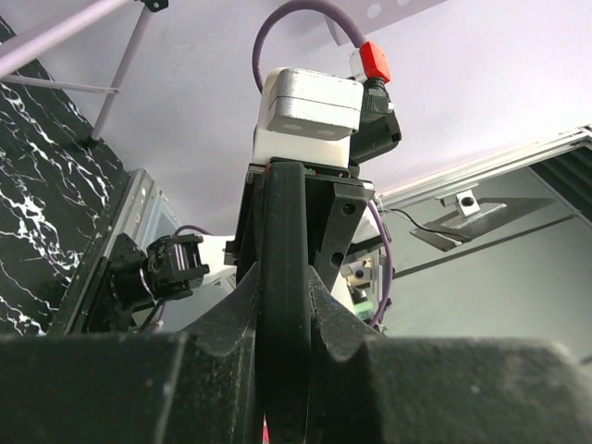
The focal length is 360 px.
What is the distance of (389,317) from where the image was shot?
115.86 inches

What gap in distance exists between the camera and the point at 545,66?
2.218 ft

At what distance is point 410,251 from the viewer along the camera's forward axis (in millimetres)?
3276

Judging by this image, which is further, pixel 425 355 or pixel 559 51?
pixel 559 51

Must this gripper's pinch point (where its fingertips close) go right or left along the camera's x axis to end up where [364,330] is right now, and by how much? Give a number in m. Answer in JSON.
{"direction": "right", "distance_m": 0.019}

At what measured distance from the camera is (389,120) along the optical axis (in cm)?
27.8

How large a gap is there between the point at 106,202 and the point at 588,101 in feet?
3.169

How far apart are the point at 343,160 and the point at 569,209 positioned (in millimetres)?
3662

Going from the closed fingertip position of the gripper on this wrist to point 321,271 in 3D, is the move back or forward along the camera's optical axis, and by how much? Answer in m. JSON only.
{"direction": "forward", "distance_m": 0.074}

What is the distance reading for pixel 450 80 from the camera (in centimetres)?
68.0

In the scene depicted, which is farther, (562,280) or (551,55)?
(562,280)

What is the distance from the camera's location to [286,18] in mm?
573

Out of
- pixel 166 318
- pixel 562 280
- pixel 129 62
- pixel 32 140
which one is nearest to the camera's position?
pixel 129 62

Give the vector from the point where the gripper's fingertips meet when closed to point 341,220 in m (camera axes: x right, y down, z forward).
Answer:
(0.033, -0.021, 0.064)

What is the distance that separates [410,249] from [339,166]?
10.668 feet

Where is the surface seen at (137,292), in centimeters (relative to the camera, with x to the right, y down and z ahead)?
(-22.1, 9.9, 52.6)

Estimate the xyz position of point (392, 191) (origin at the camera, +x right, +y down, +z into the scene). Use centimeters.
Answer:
(24.2, -7.7, 84.9)

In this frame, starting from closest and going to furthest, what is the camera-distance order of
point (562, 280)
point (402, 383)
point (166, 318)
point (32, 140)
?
point (402, 383)
point (32, 140)
point (166, 318)
point (562, 280)

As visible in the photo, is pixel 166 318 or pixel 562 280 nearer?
pixel 166 318

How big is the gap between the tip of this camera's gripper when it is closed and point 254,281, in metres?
0.036

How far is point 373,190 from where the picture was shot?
231 mm

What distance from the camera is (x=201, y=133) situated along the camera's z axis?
708 mm

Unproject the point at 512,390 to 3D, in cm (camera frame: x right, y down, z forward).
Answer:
(1.9, 1.4, 3.0)

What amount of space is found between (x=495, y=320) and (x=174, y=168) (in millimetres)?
2720

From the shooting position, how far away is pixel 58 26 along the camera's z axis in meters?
0.326

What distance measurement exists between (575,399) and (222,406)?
0.147 ft

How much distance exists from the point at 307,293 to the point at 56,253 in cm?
49.0
